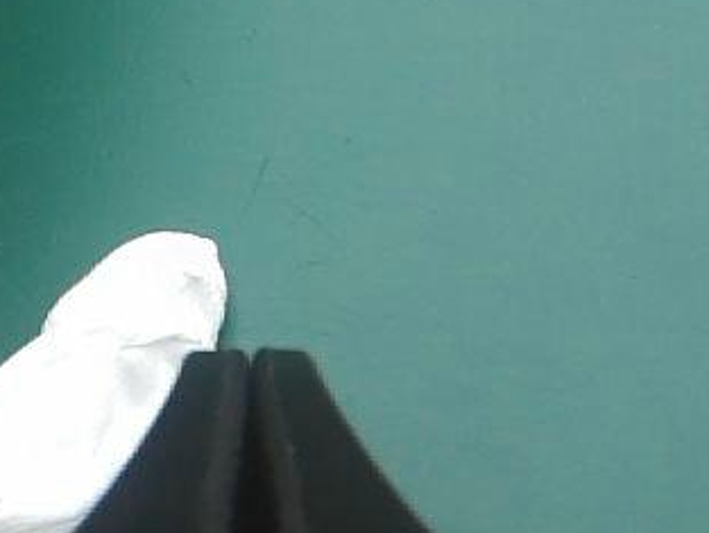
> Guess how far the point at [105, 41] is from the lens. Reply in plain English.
In this image, the depth of the point at [105, 41] is roughly 18.7 inches.
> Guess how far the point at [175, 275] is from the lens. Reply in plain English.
In this image, the depth of the point at [175, 275] is roughly 16.7 inches.
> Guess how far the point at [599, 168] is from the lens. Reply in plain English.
In this image, the depth of the point at [599, 168] is roughly 18.3 inches.
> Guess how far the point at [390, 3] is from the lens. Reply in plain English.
In this image, the depth of the point at [390, 3] is roughly 19.1 inches.
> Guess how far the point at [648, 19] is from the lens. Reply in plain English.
In this image, the depth of the point at [648, 19] is roughly 19.0 inches.
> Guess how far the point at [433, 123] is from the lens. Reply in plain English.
In this image, the depth of the point at [433, 123] is roughly 18.4 inches.
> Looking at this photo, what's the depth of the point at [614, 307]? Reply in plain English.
The camera sees the point at [614, 307] at a depth of 17.6 inches.
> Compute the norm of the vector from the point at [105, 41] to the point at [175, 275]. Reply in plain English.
The segment joining the point at [105, 41] and the point at [175, 275] has a length of 4.7 inches.
